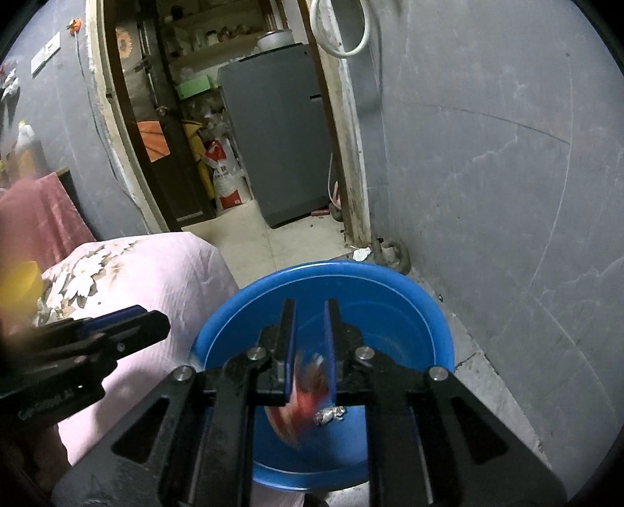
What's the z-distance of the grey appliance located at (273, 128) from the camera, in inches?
Approximately 37.6 inches.
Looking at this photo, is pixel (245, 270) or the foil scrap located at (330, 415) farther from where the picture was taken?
Pixel (245, 270) is farther.
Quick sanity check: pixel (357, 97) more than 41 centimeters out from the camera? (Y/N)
Y
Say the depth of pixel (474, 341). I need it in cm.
It's 53.5 centimeters away.
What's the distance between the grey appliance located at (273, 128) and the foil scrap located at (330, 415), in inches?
40.9 inches
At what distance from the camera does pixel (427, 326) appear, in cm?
Roughly 20.7 centimeters.
